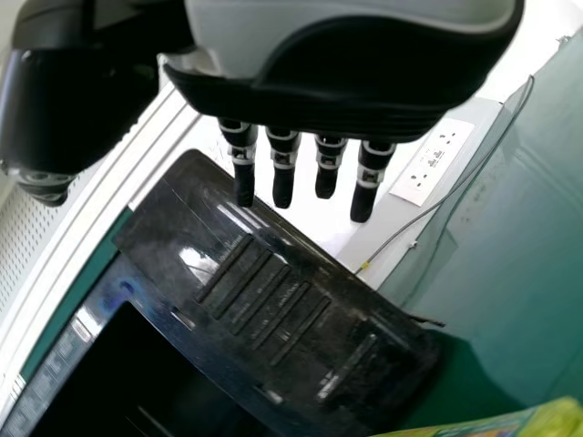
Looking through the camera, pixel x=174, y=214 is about 239 mm away.
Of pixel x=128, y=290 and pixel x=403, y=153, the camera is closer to pixel x=128, y=290.
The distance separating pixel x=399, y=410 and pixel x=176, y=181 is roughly 242 mm.
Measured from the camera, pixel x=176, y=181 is 242 mm away.
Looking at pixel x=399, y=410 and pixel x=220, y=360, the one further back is pixel x=220, y=360.
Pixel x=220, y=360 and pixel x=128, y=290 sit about 97 mm from each other.
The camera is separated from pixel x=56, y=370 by 239 mm.
